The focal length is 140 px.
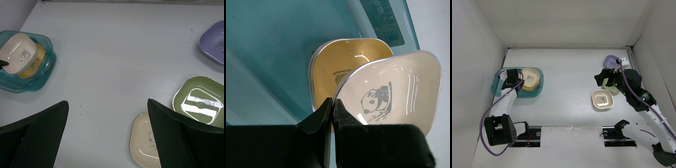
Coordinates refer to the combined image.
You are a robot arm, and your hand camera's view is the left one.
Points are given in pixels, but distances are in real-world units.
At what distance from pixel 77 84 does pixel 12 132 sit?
0.47 meters

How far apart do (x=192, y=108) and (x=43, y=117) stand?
1.352ft

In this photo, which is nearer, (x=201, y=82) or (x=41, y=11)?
(x=201, y=82)

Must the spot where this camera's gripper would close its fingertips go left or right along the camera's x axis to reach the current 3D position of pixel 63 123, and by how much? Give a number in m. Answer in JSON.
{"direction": "left", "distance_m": 0.042}

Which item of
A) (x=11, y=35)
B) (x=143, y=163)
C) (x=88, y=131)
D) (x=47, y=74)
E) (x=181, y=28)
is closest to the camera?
(x=143, y=163)

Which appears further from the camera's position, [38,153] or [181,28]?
[181,28]

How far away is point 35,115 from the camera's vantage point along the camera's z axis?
10.0cm

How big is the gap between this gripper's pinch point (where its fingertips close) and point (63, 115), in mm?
46

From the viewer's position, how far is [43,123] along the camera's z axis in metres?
0.10

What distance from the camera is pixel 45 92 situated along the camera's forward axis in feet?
1.82

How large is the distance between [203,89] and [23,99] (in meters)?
0.66

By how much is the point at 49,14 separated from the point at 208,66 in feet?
2.53

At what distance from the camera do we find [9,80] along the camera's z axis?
624mm

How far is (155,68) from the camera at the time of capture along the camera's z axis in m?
0.47

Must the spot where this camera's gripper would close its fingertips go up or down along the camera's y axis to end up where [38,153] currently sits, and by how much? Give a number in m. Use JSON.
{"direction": "down", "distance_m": 0.025}

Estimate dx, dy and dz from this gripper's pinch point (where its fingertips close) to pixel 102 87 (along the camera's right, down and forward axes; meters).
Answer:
(-0.033, -0.010, 0.348)

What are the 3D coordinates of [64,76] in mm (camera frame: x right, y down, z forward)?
(-192, -36, 557)

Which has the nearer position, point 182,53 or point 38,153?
point 38,153

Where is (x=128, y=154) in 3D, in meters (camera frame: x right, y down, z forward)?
(0.046, 0.203, 0.401)

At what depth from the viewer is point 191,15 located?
506mm

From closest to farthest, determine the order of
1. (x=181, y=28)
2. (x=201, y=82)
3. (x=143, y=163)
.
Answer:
1. (x=143, y=163)
2. (x=201, y=82)
3. (x=181, y=28)

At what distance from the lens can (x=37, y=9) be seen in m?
0.77

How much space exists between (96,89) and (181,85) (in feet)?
0.92

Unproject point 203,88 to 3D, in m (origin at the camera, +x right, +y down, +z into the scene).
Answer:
(0.269, 0.009, 0.404)

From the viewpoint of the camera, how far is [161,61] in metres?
0.47

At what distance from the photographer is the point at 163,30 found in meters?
0.51

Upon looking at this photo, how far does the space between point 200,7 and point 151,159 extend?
1.821 ft
